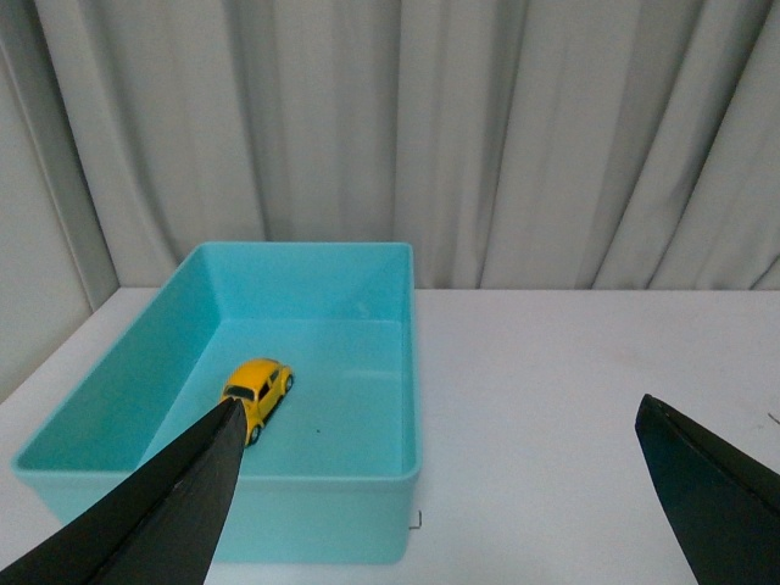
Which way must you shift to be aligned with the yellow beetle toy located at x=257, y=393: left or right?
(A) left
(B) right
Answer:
A
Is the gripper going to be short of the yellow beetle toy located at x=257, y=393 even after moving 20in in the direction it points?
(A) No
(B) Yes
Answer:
A
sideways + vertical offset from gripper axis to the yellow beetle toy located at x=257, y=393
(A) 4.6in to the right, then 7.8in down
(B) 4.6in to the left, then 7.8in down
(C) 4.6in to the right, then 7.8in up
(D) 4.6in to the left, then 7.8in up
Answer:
B
